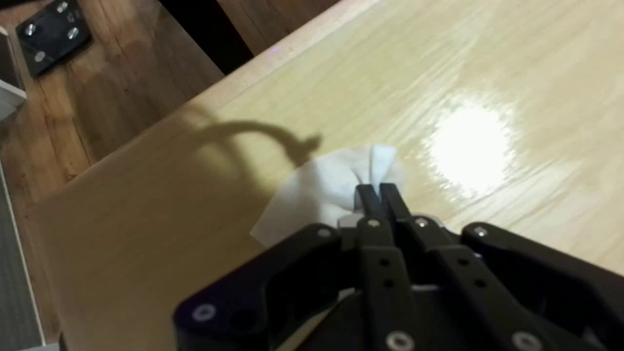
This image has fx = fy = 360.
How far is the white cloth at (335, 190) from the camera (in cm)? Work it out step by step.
Real size ≈ 7.3 cm
Edges: (265, 208), (404, 173)
Size in pixels = √((404 − 265)² + (208 − 173)²) = 143 px
Distance = focal length × real size / size in pixels = 360 × 7.3 / 143 = 18.4 cm
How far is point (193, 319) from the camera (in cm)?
8.4
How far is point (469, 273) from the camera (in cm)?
9.3
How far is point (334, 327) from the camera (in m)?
0.084
